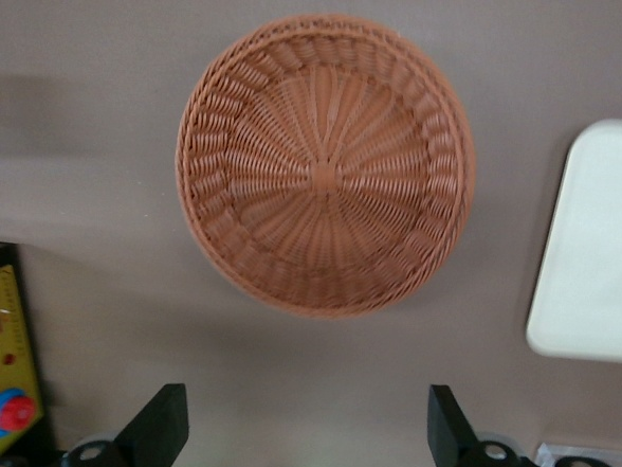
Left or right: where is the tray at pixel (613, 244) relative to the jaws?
Right
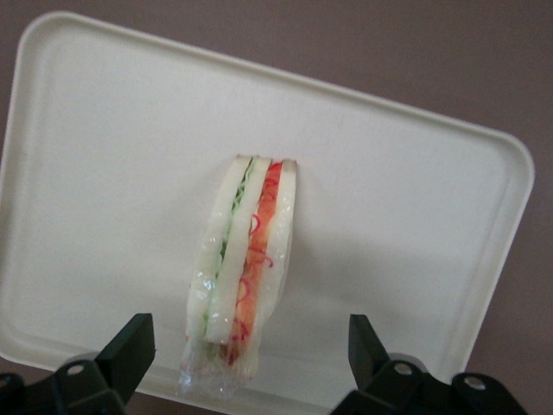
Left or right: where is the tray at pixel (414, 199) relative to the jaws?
Right
